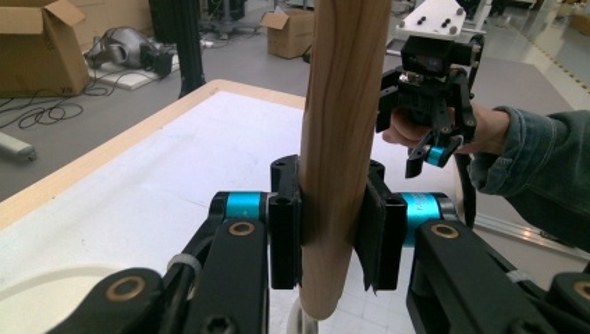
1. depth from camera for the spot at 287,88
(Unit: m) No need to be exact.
2.30 m
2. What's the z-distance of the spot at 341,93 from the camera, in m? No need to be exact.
0.07 m
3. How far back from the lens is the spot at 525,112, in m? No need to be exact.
0.35 m
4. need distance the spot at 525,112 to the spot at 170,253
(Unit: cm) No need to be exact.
44 cm
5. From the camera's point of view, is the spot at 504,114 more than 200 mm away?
yes
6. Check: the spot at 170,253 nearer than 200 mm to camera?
no
